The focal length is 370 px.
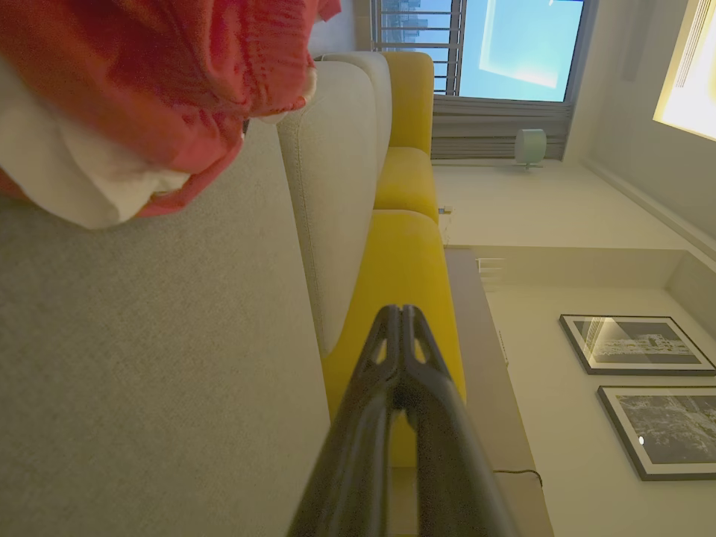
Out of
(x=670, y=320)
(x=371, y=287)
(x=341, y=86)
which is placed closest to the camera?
(x=341, y=86)

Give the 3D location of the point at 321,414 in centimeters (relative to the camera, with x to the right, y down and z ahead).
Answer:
(-5.3, 21.4, 53.3)

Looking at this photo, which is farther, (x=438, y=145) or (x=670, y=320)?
(x=438, y=145)

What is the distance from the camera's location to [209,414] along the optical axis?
245 millimetres

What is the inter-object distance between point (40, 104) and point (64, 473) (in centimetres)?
13.8

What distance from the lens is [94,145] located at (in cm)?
12.0

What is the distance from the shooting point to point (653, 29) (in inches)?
107.71

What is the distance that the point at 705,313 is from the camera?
177.0 cm

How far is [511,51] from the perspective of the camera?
349.6cm

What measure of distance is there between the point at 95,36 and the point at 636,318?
2.44m

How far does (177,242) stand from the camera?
0.21m

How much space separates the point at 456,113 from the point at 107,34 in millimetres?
3936

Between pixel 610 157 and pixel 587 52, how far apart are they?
39.76 inches

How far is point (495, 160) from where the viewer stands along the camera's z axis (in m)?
3.67

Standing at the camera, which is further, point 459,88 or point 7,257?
point 459,88

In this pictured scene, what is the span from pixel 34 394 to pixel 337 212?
2.129 feet

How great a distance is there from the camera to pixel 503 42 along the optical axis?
3.47 m

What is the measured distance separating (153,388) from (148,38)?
16.2 centimetres

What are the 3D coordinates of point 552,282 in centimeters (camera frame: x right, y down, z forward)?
(122.0, 8.5, 217.0)

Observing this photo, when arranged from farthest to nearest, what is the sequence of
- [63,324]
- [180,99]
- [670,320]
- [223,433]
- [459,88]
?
1. [459,88]
2. [670,320]
3. [223,433]
4. [63,324]
5. [180,99]

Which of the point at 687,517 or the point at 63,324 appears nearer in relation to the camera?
the point at 63,324

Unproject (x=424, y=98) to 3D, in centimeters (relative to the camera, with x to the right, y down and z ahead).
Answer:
(50.2, -128.5, 275.6)

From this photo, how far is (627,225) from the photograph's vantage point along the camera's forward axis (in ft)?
7.58
